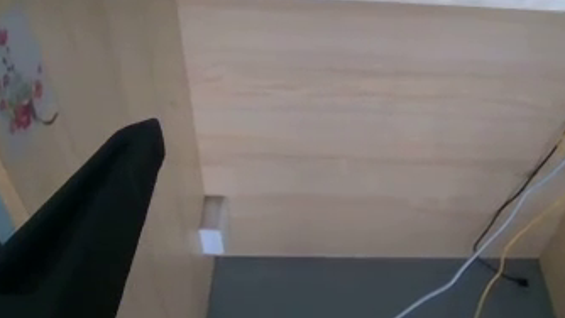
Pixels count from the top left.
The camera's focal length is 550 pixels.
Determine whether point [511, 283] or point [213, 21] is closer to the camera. point [213, 21]
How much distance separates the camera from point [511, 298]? 1183 millimetres
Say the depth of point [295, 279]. 1225 millimetres
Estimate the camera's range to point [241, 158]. 1024 millimetres
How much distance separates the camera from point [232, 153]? 1017 millimetres
